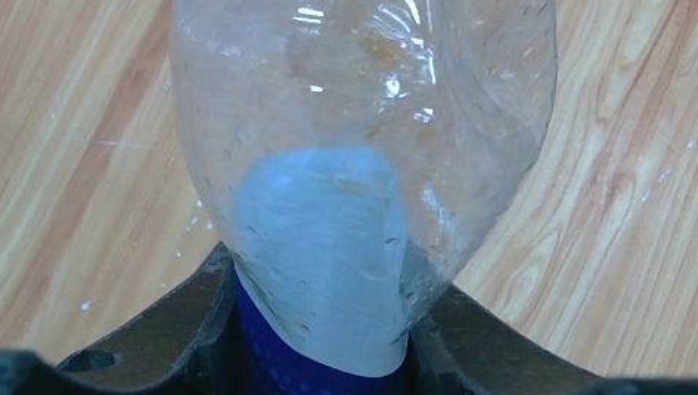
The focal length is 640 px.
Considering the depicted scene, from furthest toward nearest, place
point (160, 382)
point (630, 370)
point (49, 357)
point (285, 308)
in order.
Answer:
point (49, 357), point (630, 370), point (285, 308), point (160, 382)

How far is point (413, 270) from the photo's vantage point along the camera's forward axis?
0.081 meters

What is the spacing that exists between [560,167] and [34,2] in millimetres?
252

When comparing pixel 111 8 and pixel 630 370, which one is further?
pixel 111 8

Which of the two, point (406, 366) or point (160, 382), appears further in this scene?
point (406, 366)

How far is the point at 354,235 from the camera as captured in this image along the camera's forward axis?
76mm

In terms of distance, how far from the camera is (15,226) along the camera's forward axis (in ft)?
0.933

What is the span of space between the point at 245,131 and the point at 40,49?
0.261 m

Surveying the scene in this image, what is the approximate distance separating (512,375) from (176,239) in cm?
22.5

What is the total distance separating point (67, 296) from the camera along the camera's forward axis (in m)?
0.278

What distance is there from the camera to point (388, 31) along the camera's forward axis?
7.5 cm

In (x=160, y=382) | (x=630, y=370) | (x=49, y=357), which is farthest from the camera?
(x=49, y=357)

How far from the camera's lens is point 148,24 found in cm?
28.7

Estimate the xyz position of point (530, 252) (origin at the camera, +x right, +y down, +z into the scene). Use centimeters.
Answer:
(7.2, 2.2, 25.9)

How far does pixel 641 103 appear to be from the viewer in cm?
26.0

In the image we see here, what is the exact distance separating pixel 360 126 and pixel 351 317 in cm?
2.5

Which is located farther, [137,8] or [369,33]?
[137,8]

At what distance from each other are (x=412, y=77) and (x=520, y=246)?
197 millimetres

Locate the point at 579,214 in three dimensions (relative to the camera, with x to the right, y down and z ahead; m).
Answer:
(0.092, 0.007, 0.258)

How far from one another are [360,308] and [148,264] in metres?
0.214

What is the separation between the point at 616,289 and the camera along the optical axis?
0.833 feet

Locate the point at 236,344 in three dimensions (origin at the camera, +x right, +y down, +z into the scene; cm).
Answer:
(-1.7, 2.1, 9.4)

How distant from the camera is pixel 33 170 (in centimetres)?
28.6
